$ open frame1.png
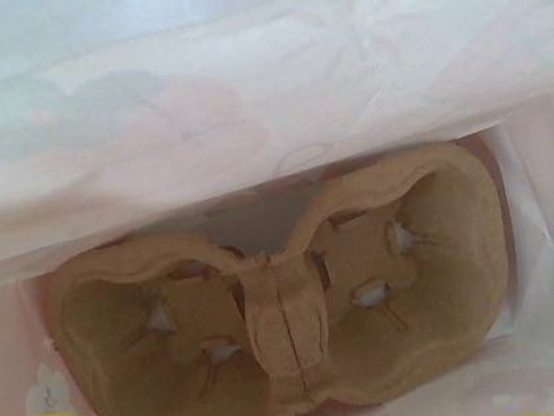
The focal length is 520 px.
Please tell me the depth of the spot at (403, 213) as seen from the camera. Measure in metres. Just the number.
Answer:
0.268
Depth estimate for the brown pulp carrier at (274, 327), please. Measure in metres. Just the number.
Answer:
0.214
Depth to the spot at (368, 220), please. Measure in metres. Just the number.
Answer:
0.269
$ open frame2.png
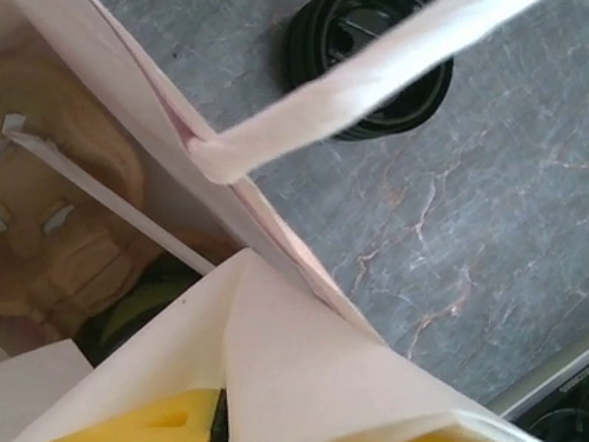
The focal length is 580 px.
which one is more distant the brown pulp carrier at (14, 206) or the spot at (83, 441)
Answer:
brown pulp carrier at (14, 206)
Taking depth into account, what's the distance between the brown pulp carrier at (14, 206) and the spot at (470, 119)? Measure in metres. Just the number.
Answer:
0.302
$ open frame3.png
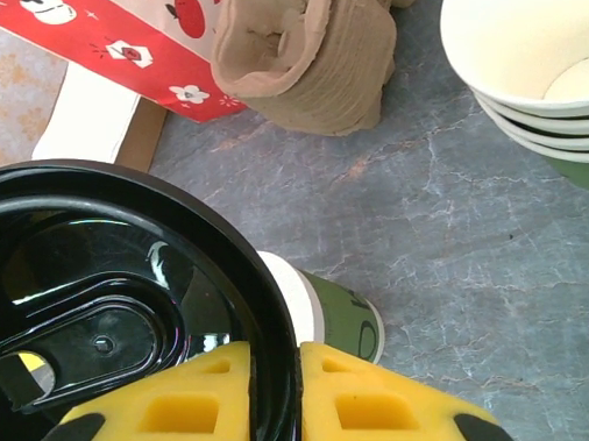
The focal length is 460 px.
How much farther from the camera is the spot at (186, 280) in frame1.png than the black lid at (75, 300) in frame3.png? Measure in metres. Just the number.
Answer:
0.156
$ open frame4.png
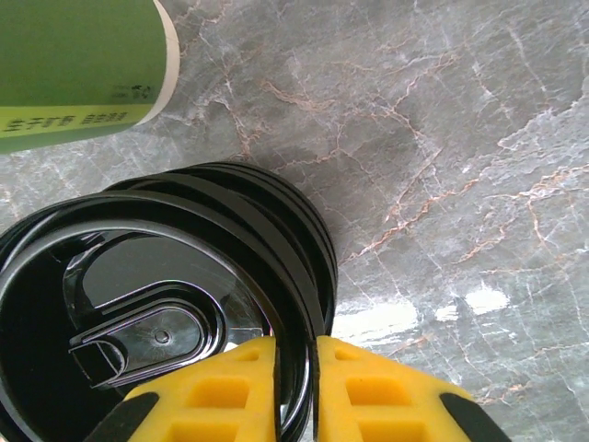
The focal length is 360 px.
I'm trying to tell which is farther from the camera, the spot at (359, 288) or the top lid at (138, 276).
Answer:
spot at (359, 288)
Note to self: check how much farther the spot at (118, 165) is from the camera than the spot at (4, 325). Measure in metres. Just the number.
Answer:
0.079
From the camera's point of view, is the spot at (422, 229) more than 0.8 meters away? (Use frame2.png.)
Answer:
No.
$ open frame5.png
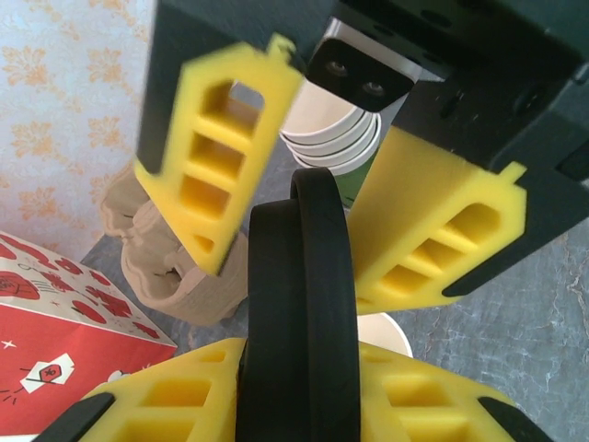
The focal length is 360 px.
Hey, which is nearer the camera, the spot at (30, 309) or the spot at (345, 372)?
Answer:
spot at (345, 372)
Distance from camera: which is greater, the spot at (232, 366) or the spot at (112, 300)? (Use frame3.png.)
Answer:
spot at (112, 300)
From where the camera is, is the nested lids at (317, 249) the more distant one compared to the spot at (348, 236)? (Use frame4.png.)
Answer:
No.
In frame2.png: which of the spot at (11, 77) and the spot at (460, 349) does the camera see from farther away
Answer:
spot at (460, 349)
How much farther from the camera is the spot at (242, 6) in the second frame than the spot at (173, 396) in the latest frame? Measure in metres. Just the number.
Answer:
0.270
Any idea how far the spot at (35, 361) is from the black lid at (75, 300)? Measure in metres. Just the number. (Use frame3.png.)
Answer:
0.020
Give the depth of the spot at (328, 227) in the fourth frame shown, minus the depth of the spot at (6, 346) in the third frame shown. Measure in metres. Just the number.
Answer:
0.052
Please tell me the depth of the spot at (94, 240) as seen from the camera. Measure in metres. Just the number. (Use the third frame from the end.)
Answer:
0.096
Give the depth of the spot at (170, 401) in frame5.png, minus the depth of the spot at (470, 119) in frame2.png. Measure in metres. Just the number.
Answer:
-0.342
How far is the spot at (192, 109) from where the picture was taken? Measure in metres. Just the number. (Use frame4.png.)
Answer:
0.156
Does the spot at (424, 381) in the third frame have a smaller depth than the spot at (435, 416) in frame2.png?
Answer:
No.
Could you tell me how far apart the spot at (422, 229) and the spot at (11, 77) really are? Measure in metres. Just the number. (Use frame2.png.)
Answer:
0.272
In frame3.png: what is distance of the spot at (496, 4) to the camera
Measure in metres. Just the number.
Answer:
0.173
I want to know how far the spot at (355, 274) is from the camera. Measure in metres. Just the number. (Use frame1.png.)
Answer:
0.271
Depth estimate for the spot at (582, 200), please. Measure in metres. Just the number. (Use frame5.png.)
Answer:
0.067
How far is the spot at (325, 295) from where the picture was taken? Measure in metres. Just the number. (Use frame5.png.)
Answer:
0.065
